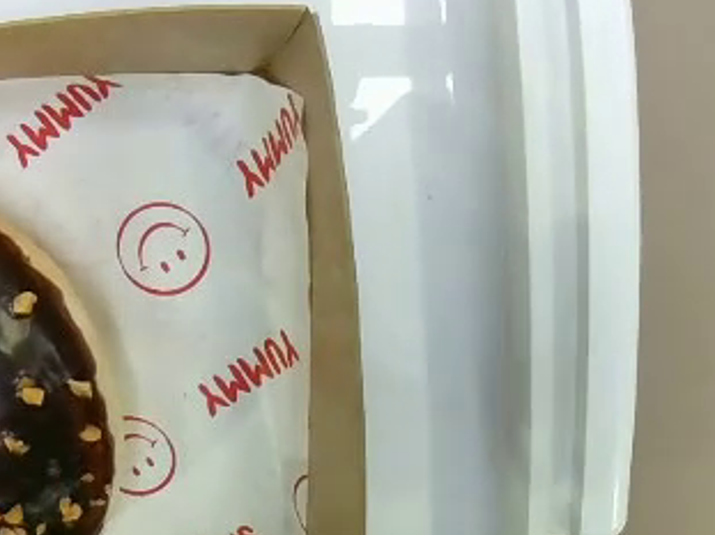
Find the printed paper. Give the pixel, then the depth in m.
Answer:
[214, 288], 0.155 m

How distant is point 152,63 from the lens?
0.453 ft

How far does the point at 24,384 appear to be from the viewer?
123mm

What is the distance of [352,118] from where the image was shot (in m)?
0.148

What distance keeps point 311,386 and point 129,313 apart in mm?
38

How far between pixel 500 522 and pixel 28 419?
0.098 metres

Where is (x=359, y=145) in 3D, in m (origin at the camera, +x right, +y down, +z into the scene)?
(0.001, -0.022, 0.149)

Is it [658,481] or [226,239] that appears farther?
[658,481]

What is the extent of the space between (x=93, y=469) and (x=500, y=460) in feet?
0.264

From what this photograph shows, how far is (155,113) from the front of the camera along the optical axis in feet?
0.477

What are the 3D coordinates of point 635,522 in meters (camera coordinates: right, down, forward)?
(0.065, 0.057, 0.179)

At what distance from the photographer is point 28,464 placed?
0.125 m

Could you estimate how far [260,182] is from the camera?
0.150m

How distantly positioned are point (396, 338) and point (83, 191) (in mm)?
65

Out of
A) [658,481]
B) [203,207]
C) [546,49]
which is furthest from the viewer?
[658,481]

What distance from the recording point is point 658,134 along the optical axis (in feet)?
0.517

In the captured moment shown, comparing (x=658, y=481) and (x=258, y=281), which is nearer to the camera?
(x=258, y=281)

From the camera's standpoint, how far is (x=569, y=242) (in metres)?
0.136
